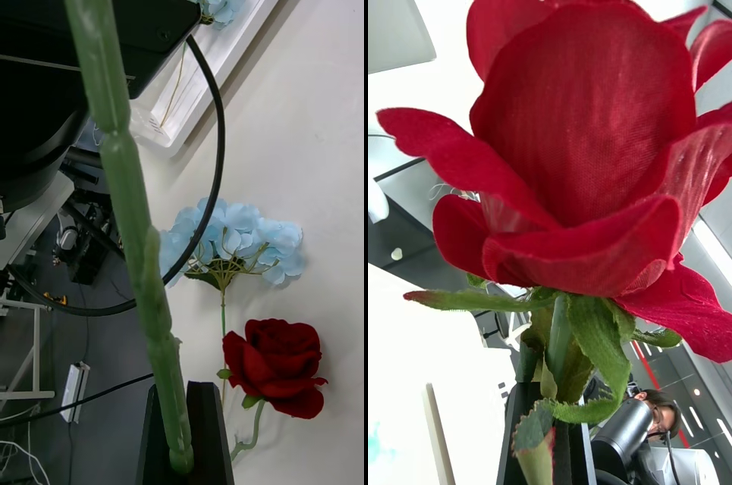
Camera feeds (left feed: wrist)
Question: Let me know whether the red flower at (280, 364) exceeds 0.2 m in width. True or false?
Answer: False

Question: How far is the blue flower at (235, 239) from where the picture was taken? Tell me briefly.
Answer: Roughly 0.316 m from the viewpoint.

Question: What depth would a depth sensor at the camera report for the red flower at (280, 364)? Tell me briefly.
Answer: 0.240 m or so.

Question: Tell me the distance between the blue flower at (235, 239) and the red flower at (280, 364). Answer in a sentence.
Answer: They're about 0.130 m apart.

